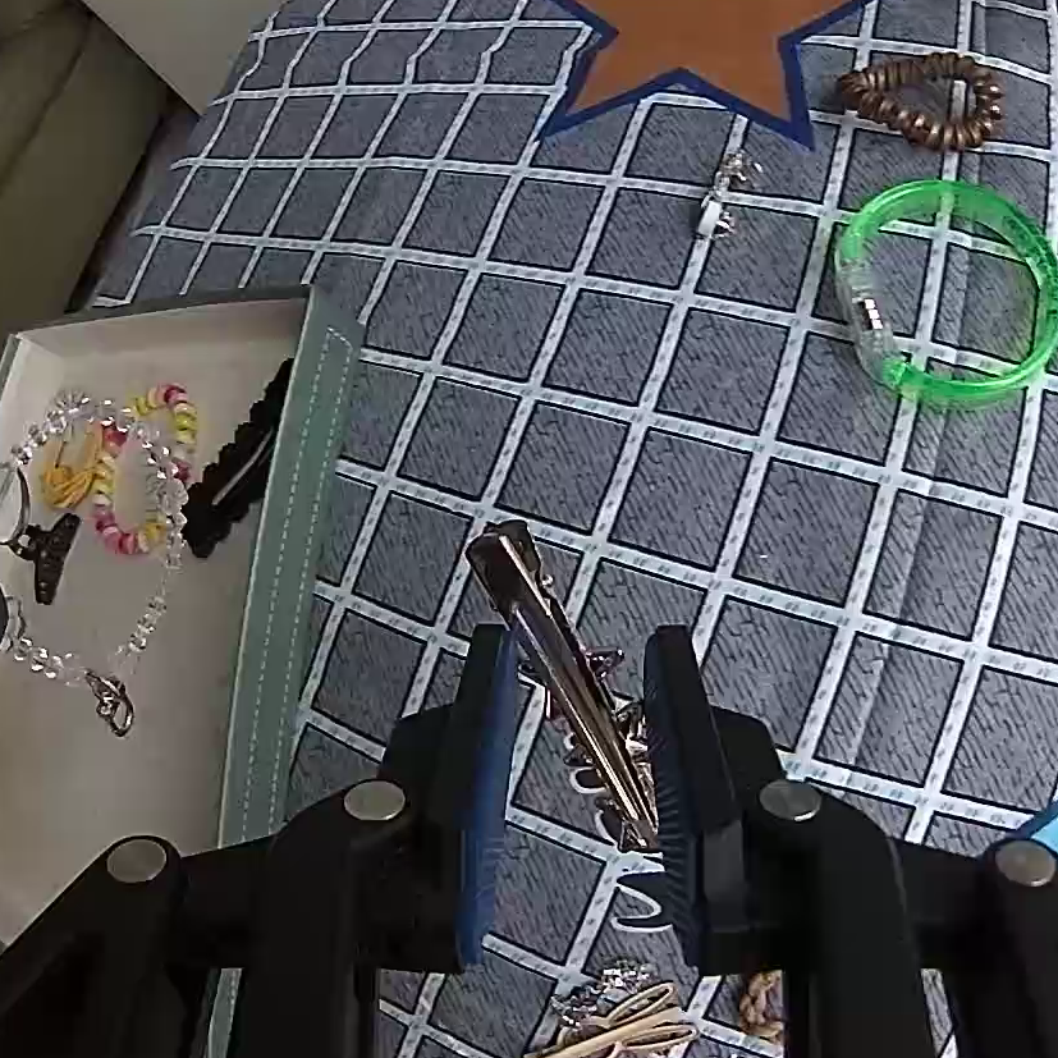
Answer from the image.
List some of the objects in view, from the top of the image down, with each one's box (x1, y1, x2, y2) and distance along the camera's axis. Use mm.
1. brown bead bracelet: [838, 51, 1003, 151]; 242 mm
2. black hair clip: [184, 359, 292, 558]; 281 mm
3. colorful bead bracelet: [90, 381, 198, 557]; 303 mm
4. black hair clip: [5, 512, 81, 606]; 301 mm

